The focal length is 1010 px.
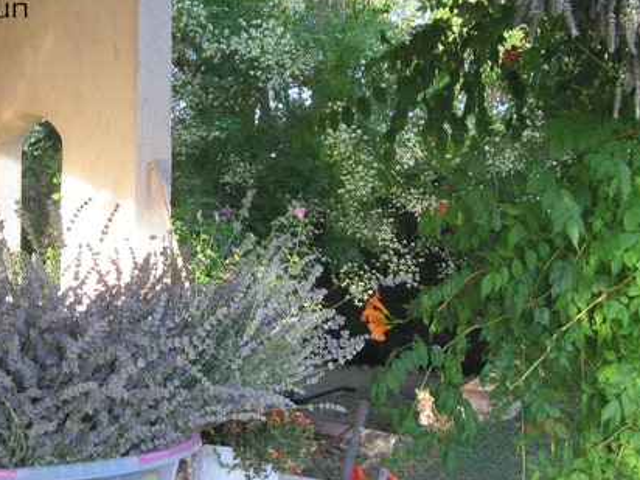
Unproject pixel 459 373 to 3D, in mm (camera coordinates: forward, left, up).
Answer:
(2908, -392, -375)

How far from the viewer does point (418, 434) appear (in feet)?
9.54

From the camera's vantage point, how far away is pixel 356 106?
3.46 m

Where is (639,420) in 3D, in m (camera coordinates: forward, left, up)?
(2.73, -0.84, -0.47)

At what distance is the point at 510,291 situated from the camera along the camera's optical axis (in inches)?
113

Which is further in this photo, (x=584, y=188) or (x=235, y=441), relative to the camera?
(x=584, y=188)

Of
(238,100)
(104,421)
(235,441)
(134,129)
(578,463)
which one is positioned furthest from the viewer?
(238,100)

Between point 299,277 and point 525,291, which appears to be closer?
point 299,277

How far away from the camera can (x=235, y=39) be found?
24.3 ft

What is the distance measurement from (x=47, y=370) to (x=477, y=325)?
66.1 inches

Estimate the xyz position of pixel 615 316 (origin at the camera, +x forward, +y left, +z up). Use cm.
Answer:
(274, -78, -20)

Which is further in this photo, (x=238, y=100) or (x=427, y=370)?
(x=238, y=100)

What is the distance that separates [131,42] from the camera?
4.22 m

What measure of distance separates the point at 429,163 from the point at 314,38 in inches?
51.9

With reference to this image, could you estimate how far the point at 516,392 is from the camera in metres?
2.91

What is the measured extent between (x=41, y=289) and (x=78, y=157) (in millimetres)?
2867

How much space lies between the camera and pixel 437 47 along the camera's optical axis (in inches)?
135

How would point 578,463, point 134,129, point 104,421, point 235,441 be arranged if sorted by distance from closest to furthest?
point 104,421
point 235,441
point 578,463
point 134,129

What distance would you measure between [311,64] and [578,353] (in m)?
4.99

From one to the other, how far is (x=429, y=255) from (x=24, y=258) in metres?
7.01

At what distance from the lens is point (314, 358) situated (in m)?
1.95

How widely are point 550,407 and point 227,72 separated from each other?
525cm

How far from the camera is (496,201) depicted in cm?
286
